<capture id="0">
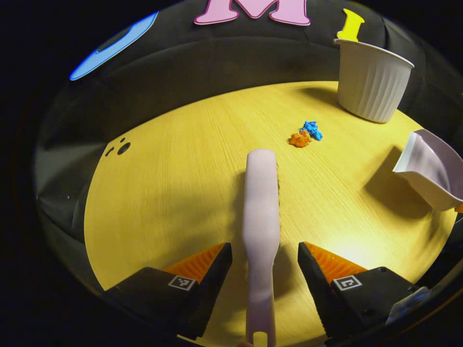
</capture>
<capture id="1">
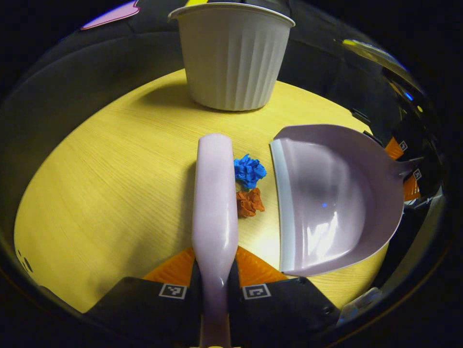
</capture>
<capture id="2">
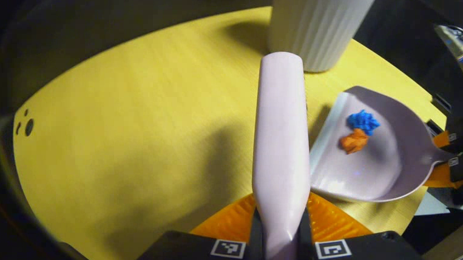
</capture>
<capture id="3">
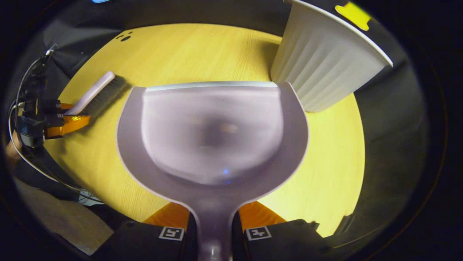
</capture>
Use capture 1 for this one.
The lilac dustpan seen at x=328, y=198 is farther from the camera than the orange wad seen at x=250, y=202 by 0.027 meters.
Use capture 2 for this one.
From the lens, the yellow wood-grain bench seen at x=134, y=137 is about 0.273 meters away.
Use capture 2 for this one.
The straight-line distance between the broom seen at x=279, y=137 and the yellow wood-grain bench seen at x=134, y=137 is 0.239 meters.
